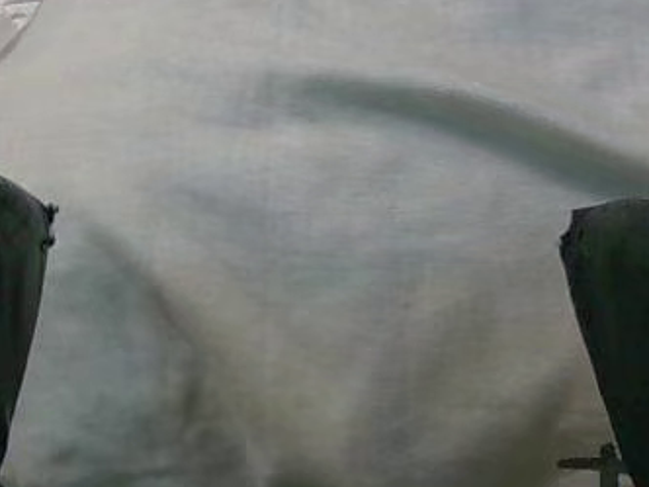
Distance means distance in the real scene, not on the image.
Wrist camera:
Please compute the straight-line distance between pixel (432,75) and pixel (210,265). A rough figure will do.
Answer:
6 cm or so.
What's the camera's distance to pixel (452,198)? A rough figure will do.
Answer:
It's 17 cm away.
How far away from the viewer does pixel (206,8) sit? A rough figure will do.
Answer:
It's about 20 cm away.
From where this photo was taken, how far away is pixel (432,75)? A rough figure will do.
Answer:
The camera is 18 cm from pixel (432,75).
